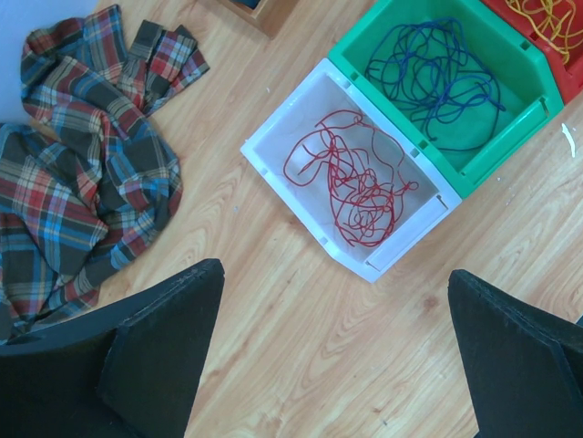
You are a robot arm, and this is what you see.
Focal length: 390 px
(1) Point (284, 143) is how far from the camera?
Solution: Approx. 40.5 centimeters
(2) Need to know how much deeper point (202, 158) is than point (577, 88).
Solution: Approx. 18.6 centimeters
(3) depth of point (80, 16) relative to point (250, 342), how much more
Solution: Approx. 10.0 centimeters
